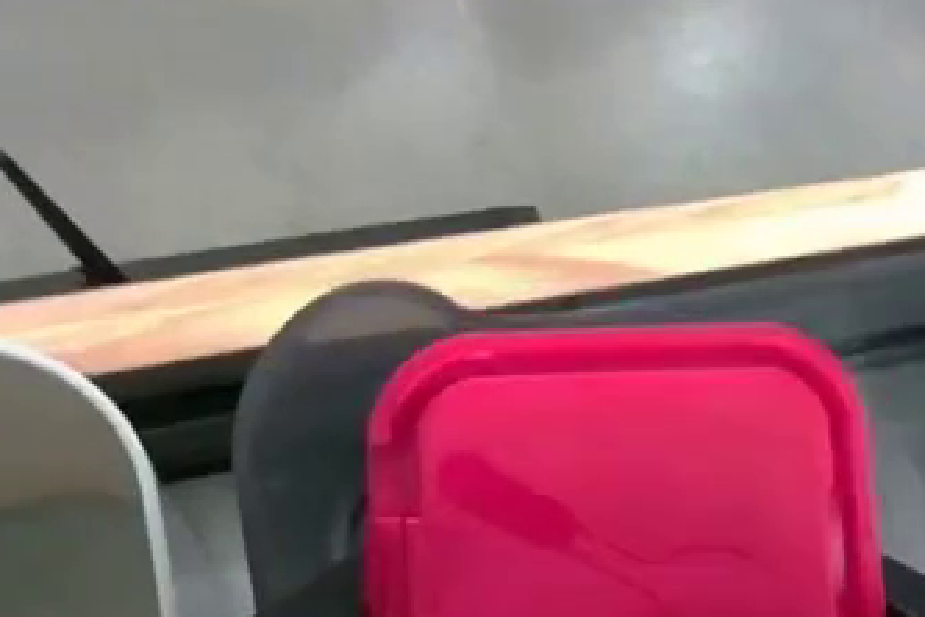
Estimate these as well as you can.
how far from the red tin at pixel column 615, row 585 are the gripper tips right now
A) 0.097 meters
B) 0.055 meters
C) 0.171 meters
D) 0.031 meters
D
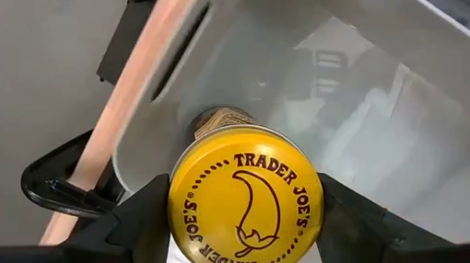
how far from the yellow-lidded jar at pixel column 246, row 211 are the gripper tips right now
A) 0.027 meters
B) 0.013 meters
A
